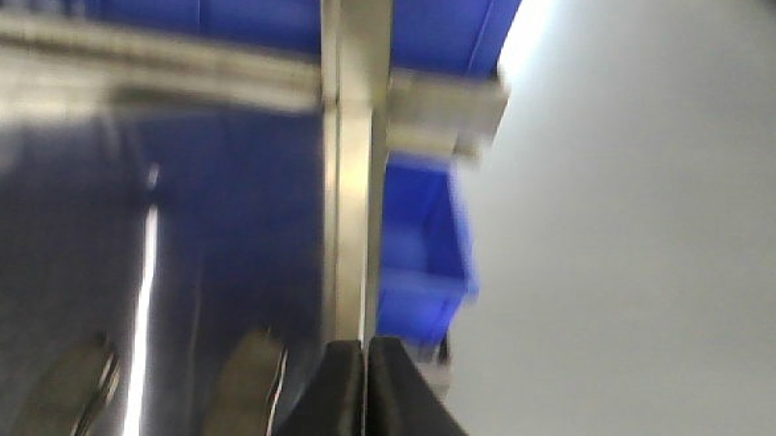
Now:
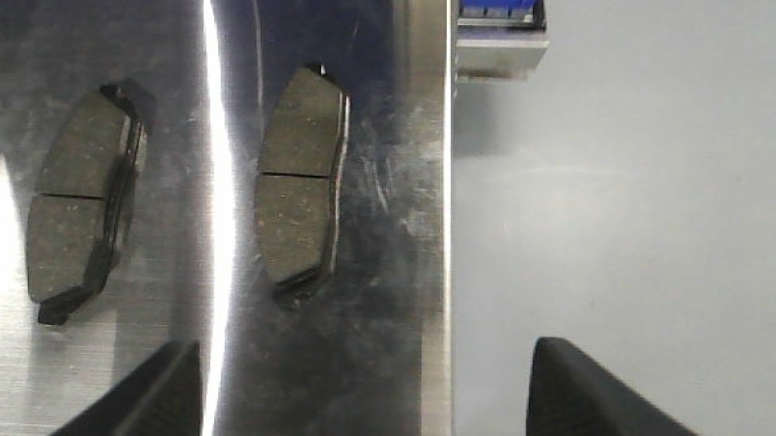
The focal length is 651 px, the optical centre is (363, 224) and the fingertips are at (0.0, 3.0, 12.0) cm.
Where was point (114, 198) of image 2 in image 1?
[85, 418]
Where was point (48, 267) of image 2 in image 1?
out of view
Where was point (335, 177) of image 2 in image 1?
[270, 406]
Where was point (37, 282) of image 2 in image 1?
out of view
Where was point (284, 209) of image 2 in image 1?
[229, 424]
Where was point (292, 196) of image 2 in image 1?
[236, 415]
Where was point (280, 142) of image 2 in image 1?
[231, 377]
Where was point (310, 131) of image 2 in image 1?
[254, 371]
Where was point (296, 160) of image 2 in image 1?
[242, 389]
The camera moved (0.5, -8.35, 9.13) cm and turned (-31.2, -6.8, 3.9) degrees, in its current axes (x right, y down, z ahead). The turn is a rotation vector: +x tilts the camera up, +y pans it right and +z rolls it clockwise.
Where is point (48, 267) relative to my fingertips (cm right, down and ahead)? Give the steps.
In image 1: out of view, so can't triangulate
Depth ≈ 28.1 cm
Right of the camera = (x − centre x) × depth ÷ focal length = (48 − 363) × 28.1 ÷ 651 = -13.6 cm
Down from the camera = (y − centre y) × depth ÷ focal length = (267 − 224) × 28.1 ÷ 651 = 1.9 cm
Offset = (right, down, depth) − fingertips = (-13.6, 1.9, 28.1) − (0.0, 3.0, 12.0) = (-13.6, -1.1, 16.1) cm
Would the fingertips close on that exact spot? no
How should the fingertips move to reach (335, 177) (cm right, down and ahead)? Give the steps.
In image 1: (270, 406)
Lens distortion: small
With the camera's turn undone = (270, 406) rotated by (31.2, 6.8, -3.9) degrees = (350, 46)
Parallax in y = 46 − 177 = -131 px
Pixels from centre = 46 − 224 = -178 px
Depth = (focal length × move down − pixels from centre × move ahead) ÷ parallax = (651 × (-8.35) − (-178) × 9.13) ÷ (-131) = (-5435.85 − (-1625.14)) ÷ (-131) = -3810.71 ÷ (-131) = 29.1 cm
Right of the camera = (x − centre x) × depth ÷ focal length = (335 − 363) × 29.1 ÷ 651 = -1.3 cm
Down from the camera = (y − centre y) × depth ÷ focal length = (177 − 224) × 29.1 ÷ 651 = -2.1 cm
Offset = (right, down, depth) − fingertips = (-1.3, -2.1, 29.1) − (0.0, 3.0, 12.0) = (-1.3, -5.1, 17.1) cm
Would the fingertips close on that exact spot? no
